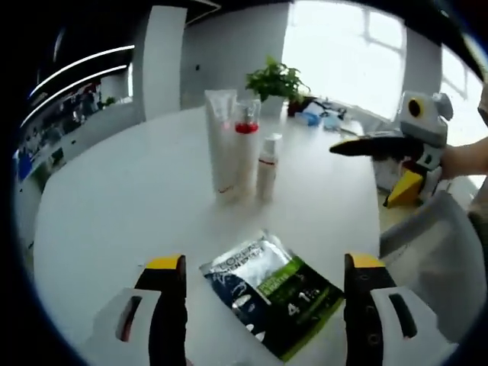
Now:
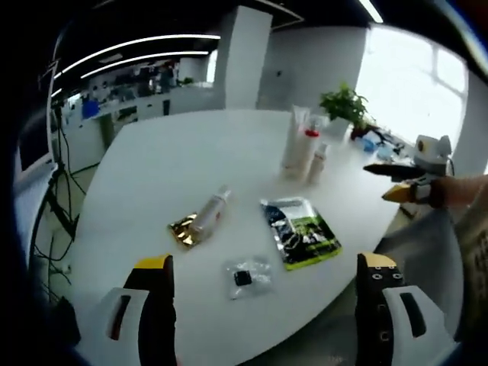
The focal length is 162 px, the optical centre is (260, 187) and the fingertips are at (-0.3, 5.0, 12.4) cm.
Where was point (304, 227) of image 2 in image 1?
[283, 290]
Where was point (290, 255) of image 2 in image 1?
[278, 341]
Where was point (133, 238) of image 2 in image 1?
out of view
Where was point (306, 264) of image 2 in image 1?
[304, 342]
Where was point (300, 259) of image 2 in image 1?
[295, 341]
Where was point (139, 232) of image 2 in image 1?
out of view
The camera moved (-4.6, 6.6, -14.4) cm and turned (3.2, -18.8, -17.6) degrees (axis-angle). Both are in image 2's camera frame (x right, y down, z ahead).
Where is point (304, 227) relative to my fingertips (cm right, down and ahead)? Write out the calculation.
Same point in image 1: (283, 290)
Lens distortion: too large to triangulate
Estimated depth ≈ 29.3 cm
Right of the camera ≈ 8.3 cm
Down from the camera ≈ 7.6 cm
From the fingertips = (right, down, depth) − fingertips = (8.3, 7.6, 29.3) − (-0.3, 5.0, 12.4) = (8.6, 2.6, 16.9) cm
Would closing now pinch that exact spot? no
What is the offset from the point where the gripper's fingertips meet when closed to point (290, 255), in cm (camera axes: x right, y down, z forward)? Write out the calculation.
Same point in image 1: (278, 341)
Lens distortion: too large to triangulate
Estimated depth ≈ 24.3 cm
Right of the camera ≈ 4.7 cm
Down from the camera ≈ 10.9 cm
From the fingertips = (right, down, depth) − fingertips = (4.7, 10.9, 24.3) − (-0.3, 5.0, 12.4) = (5.0, 5.9, 11.9) cm
Would closing now pinch that exact spot? no
